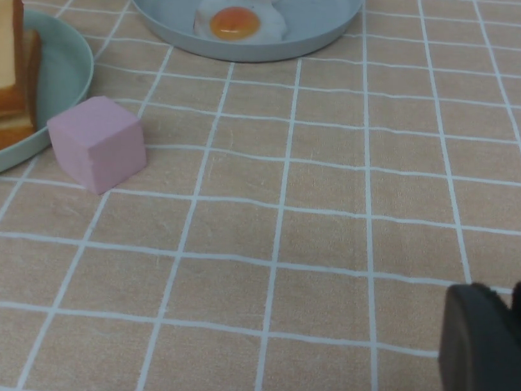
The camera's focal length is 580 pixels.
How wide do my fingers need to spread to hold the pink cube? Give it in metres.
0.052 m wide.

